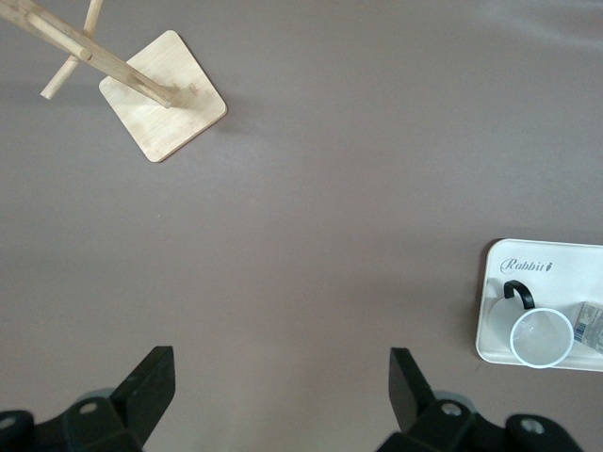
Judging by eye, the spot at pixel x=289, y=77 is 60.4 cm from the camera.
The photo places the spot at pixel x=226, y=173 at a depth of 62.5 cm.
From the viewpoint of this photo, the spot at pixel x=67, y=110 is 62.2 cm away.
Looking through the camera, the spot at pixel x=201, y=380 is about 66.7 cm away.
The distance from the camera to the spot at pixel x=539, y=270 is 62.4 cm.
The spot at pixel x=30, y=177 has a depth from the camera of 63.6 cm.
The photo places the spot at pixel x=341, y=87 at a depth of 60.3 cm.
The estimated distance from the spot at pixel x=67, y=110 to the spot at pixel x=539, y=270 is 85.8 cm.
